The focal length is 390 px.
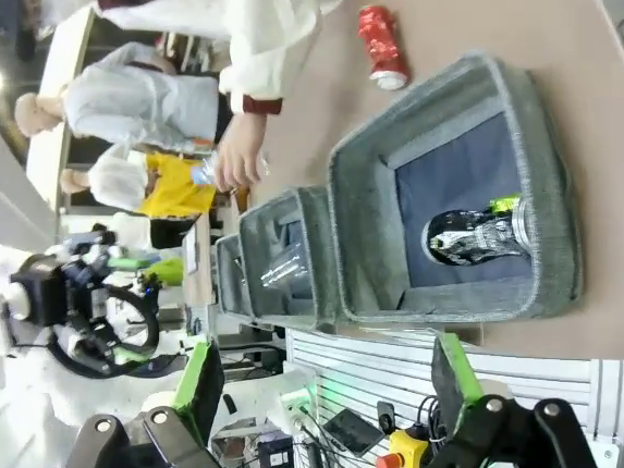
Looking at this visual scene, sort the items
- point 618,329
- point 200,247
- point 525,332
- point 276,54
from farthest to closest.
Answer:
point 200,247
point 276,54
point 525,332
point 618,329

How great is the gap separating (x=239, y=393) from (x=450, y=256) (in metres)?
0.829

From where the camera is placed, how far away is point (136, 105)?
4.221ft

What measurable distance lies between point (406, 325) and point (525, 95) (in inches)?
9.91

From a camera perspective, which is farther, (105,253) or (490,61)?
(105,253)

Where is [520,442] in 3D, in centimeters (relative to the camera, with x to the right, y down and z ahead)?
(5.5, 5.5, 8.4)

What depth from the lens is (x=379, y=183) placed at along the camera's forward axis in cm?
52.8

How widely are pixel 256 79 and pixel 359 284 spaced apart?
32.9 centimetres

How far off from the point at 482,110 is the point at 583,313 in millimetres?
223

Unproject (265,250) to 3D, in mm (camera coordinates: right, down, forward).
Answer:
(-101, 36, 845)

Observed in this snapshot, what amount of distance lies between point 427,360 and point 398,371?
0.095m

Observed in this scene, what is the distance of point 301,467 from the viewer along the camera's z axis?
3.587 ft

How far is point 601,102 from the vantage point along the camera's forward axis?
257 millimetres

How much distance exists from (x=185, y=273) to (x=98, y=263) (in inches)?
114.79

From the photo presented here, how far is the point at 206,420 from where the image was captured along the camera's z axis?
0.112m

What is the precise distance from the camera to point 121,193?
2.429 m

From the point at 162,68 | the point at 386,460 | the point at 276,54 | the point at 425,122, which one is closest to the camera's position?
the point at 425,122

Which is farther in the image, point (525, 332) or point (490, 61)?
point (525, 332)

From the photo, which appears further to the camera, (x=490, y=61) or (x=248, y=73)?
(x=248, y=73)

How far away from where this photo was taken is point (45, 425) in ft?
10.600

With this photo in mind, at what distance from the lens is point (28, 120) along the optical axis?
1.145 metres

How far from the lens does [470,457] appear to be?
7.4 centimetres

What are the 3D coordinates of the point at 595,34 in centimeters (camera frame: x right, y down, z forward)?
(24.8, -17.9, 25.0)
